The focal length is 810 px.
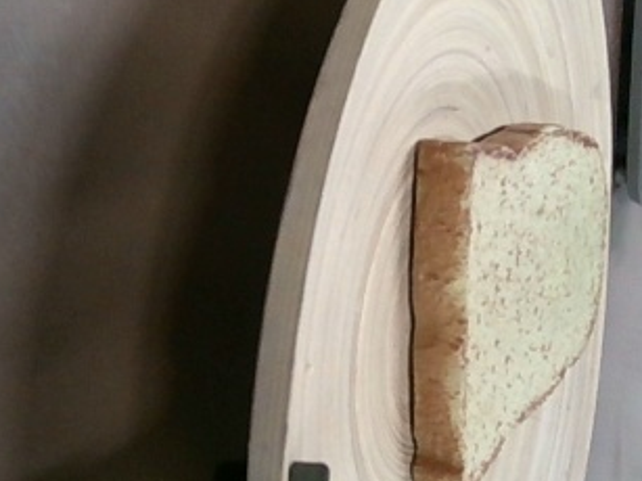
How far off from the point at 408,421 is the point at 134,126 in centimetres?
13.1

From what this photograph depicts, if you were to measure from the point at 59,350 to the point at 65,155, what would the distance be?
0.035 m

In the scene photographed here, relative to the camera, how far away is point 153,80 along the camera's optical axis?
0.533 feet

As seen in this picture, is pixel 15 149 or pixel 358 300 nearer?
pixel 15 149

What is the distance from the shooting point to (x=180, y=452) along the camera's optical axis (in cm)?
18.0

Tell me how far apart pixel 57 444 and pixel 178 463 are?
0.038 metres

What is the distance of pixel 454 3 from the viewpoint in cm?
22.1

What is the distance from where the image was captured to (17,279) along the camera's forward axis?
137 mm

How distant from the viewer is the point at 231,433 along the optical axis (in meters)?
0.197

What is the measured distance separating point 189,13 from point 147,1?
0.014m

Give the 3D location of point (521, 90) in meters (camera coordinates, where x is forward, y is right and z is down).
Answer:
(0.284, 0.070, -0.052)

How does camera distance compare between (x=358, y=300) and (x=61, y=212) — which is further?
(x=358, y=300)

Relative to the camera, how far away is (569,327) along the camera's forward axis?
32.5cm

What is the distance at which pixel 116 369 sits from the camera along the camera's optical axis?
159 mm

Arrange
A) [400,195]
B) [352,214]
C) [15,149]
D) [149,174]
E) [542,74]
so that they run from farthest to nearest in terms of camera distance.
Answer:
[542,74] > [400,195] > [352,214] > [149,174] > [15,149]

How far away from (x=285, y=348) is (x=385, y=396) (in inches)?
3.75

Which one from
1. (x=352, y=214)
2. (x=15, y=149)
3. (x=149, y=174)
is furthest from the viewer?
(x=352, y=214)

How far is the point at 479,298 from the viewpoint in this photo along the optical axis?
0.234 metres

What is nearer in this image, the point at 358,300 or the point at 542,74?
the point at 358,300

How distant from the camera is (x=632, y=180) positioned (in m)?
0.681

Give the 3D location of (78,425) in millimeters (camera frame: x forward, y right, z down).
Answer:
(152, -46, 35)

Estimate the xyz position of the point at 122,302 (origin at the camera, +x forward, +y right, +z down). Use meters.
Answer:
(0.159, -0.039, 0.012)

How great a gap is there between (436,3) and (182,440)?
4.94 inches
